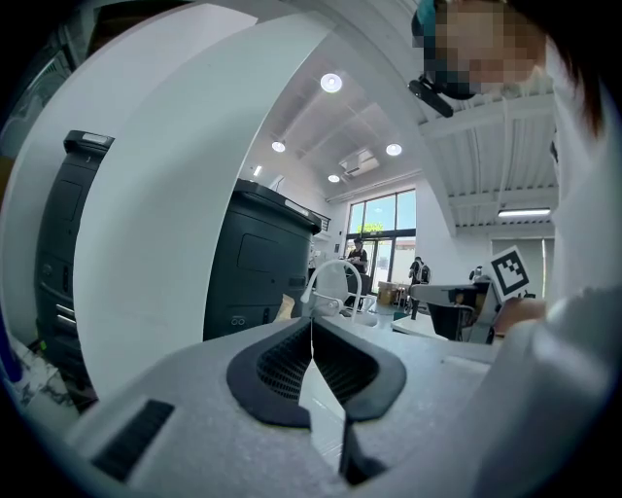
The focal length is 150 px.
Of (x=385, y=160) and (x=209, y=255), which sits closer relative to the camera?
(x=209, y=255)

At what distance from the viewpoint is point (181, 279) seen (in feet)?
0.51

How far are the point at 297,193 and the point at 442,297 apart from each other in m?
6.40

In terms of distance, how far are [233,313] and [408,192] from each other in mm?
6386

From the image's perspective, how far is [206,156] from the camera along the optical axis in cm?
16.4

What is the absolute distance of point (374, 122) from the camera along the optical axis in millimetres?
3379

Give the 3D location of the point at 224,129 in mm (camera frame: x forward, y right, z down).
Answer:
(173, -136, -184)

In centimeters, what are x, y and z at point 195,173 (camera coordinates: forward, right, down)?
(15.9, -15.9, -10.2)

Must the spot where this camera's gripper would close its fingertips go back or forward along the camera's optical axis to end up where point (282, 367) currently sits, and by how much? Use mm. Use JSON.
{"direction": "back", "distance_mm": 40}

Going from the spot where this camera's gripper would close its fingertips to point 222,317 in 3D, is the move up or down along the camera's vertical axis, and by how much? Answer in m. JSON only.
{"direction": "down", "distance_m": 0.186}

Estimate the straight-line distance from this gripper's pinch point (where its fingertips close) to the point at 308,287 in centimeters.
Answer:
41.0

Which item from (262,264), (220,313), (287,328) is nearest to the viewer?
(287,328)

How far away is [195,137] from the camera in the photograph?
15.1 cm

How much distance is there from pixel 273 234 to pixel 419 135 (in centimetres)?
195.6

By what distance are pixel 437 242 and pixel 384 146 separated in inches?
141.14

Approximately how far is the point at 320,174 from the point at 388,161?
9.531ft

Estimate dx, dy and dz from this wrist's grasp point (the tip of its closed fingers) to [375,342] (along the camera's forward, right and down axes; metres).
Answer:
(-0.044, 0.026, -0.003)

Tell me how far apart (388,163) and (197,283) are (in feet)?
21.15

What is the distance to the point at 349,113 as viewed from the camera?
3.32 m

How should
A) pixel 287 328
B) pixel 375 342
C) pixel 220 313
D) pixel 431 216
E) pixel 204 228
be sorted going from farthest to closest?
pixel 431 216 > pixel 220 313 > pixel 204 228 > pixel 287 328 > pixel 375 342

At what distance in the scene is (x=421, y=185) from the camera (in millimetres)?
4233

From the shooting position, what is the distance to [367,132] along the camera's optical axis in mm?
3781

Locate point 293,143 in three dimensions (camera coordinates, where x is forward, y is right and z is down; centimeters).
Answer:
(472.0, -62.2, -383.0)

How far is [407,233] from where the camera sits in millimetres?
4711

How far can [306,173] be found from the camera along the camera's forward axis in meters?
5.96

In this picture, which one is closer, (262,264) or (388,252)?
(262,264)
